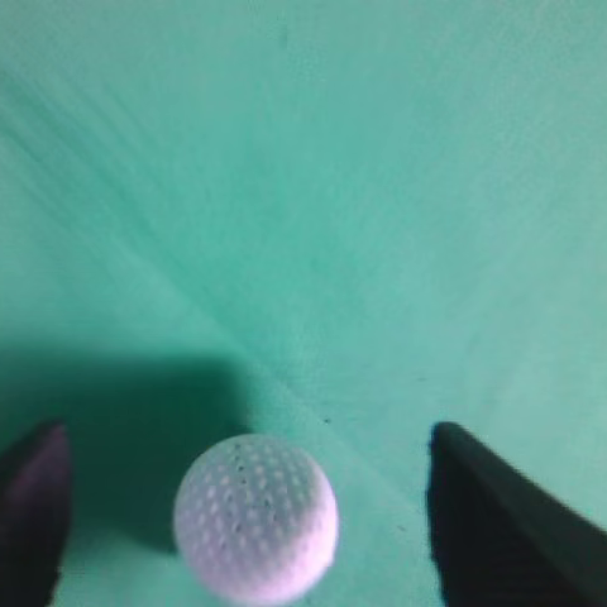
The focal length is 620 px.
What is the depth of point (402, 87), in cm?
19.2
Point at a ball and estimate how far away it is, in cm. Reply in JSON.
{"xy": [256, 517], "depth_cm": 15.1}
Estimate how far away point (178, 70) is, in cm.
19.3
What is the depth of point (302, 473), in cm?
16.1
